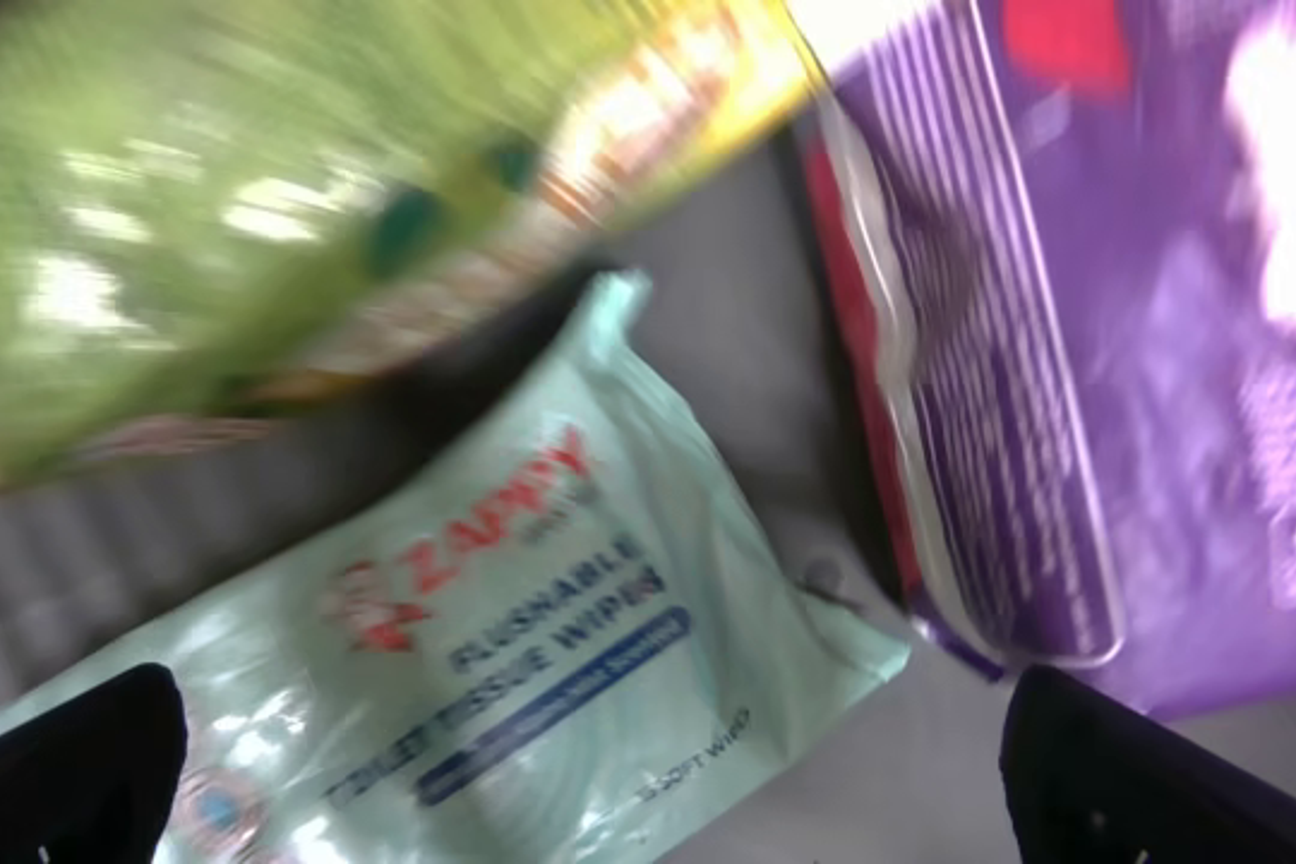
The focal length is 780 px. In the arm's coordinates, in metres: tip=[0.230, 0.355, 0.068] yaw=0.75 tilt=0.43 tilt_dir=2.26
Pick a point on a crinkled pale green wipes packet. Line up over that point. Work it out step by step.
Crinkled pale green wipes packet: pixel (519, 673)
Spot straight below the gripper: (568, 656)
Offset right in the picture ≈ -0.007 m
Offset up in the picture ≈ -0.003 m
Picture right, in the arm's axes = (cos(yaw), sin(yaw)) = (cos(0.75), sin(0.75)) = (0.732, 0.682)
Picture up, in the arm's axes = (-sin(yaw), cos(yaw)) = (-0.682, 0.732)
Move = offset right × picture right + offset up × picture up = -0.007 × (0.732, 0.682) + (-0.003) × (-0.682, 0.732) = (-0.003, -0.007) m
Target = tip + move = (0.230, 0.355) + (-0.003, -0.007) = (0.227, 0.348) m
Length of the move = √((-0.003)² + (-0.007)²) = 0.008 m
Lined up before the move (within 0.02 m)? 0.008 < 0.02, so yes
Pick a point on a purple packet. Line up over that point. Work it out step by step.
Purple packet: pixel (1074, 164)
Spot straight below the gripper: (568, 656)
Offset right in the picture ≈ 0.057 m
Offset up in the picture ≈ 0.066 m
Picture right, in the arm's axes = (cos(yaw), sin(yaw)) = (cos(0.75), sin(0.75)) = (0.732, 0.682)
Picture up, in the arm's axes = (-sin(yaw), cos(yaw)) = (-0.682, 0.732)
Move = offset right × picture right + offset up × picture up = 0.057 × (0.732, 0.682) + 0.066 × (-0.682, 0.732) = (-0.003, 0.087) m
Target = tip + move = (0.230, 0.355) + (-0.003, 0.087) = (0.227, 0.442) m
Length of the move = √((-0.003)² + 0.087²) = 0.087 m
Lined up before the move (within 0.02 m)? 0.087 ≥ 0.02, so no
